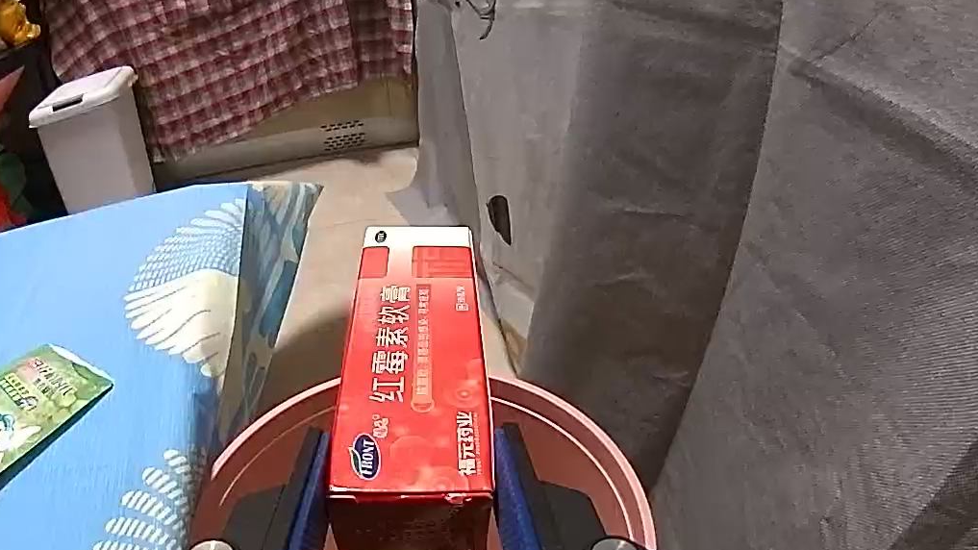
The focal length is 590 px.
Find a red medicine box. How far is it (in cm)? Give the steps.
Pixel: (413, 403)
Edges: (339, 391), (488, 391)
Span in pixels = 488 - 339 = 149 px
Physical span ≈ 3.2 cm
Distance from the camera = focal length · physical span / span in pixels = 590 · 3.2 / 149 = 12.7 cm
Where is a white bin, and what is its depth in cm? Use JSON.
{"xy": [87, 121], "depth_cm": 95.4}
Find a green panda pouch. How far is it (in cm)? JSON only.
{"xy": [28, 399], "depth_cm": 31.7}
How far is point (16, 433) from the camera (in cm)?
29.2
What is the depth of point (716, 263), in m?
0.299
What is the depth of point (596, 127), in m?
0.316
